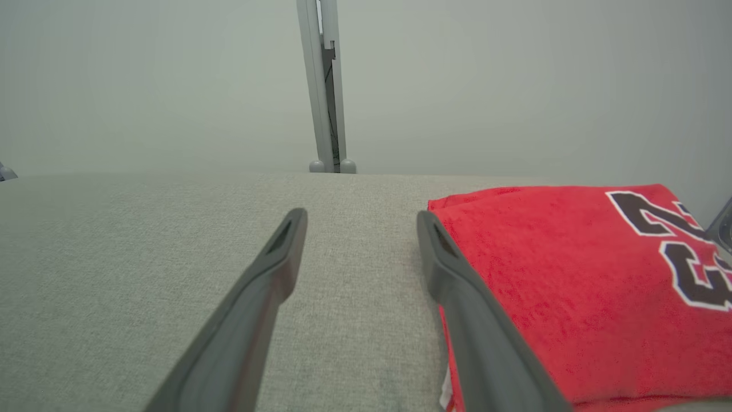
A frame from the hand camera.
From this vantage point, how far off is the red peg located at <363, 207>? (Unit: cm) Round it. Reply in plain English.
I can't answer that: there isn't a red peg in the photo.
